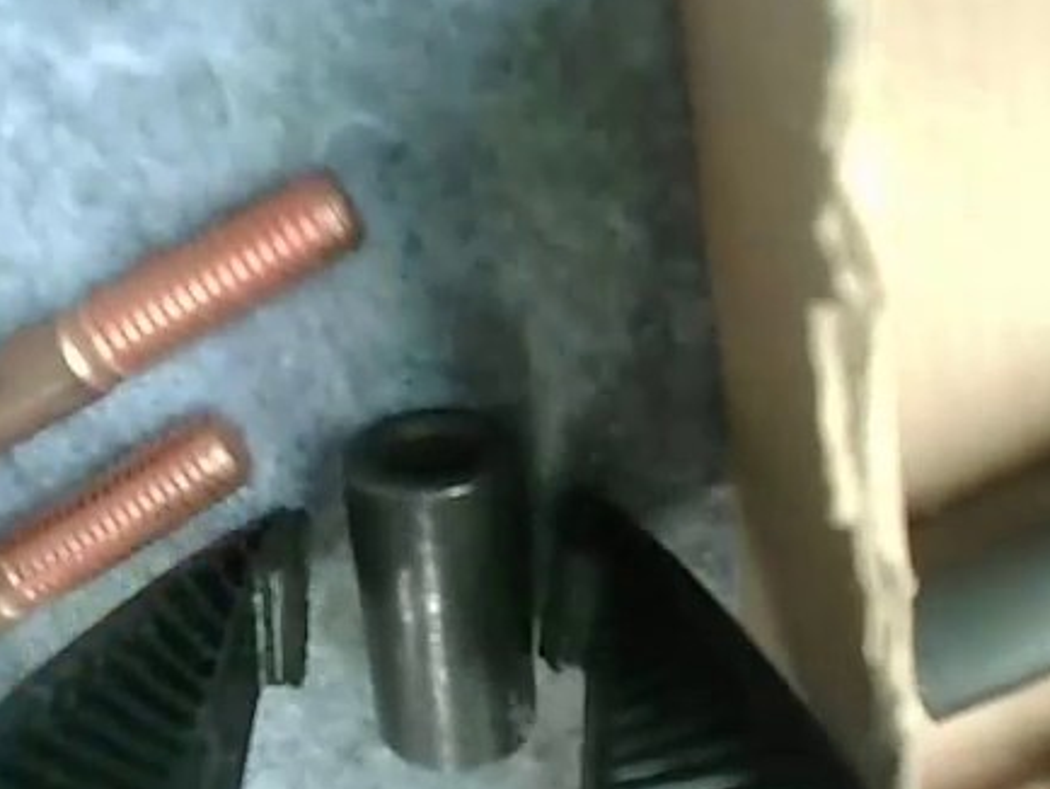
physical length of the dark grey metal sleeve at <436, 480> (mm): 36
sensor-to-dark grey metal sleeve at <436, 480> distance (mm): 100
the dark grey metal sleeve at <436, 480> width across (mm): 17
